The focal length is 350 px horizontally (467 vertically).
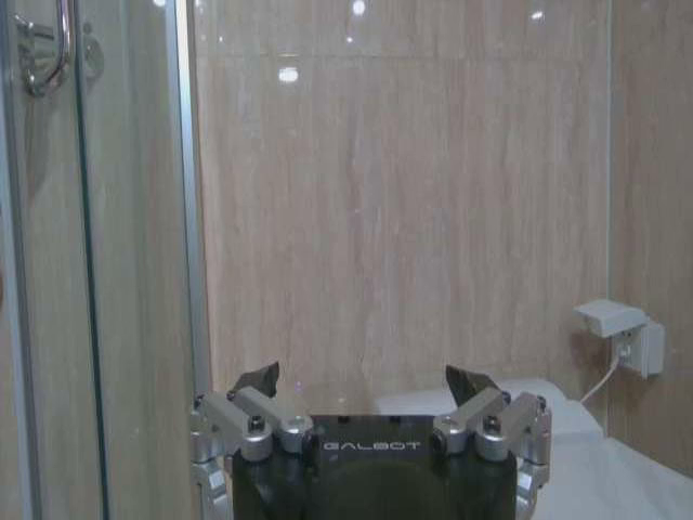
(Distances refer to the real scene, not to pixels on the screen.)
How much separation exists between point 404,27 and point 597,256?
0.633m

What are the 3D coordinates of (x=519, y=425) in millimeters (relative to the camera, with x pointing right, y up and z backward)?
(64, -45, -129)

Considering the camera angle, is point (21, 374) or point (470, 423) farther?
point (21, 374)

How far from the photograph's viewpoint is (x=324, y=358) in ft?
2.586

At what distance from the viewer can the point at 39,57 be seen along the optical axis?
14.82 inches

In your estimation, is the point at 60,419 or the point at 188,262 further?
the point at 188,262

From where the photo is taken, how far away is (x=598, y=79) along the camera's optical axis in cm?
87.0

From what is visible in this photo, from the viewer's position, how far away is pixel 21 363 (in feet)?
1.107

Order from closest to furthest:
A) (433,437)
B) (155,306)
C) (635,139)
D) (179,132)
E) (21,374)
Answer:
(433,437) < (21,374) < (155,306) < (179,132) < (635,139)

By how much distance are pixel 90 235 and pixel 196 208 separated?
0.328m

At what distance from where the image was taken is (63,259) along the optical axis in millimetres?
382

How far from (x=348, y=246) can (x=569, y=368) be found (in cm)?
58.6

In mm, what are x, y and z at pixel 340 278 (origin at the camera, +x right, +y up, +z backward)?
(-15, -23, -801)

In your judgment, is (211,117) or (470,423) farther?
(211,117)

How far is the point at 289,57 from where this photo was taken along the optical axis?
2.570 feet

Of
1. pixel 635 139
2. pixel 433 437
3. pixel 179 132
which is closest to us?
pixel 433 437

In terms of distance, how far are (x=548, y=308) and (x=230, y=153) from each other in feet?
2.619

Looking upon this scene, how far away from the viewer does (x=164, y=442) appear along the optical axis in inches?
23.57

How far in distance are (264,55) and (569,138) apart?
0.751 meters

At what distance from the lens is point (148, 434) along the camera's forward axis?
54.2 centimetres

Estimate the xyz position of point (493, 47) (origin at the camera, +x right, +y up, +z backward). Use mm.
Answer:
(356, 398, -843)

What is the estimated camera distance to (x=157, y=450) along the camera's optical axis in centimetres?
57.4

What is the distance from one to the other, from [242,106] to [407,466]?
0.768 meters
